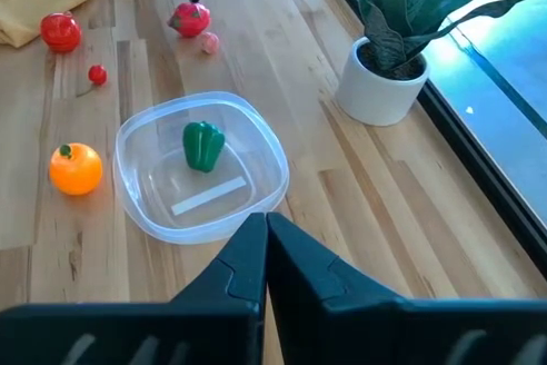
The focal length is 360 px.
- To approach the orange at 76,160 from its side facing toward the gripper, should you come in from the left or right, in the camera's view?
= right
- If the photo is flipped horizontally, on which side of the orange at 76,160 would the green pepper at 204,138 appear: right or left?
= left
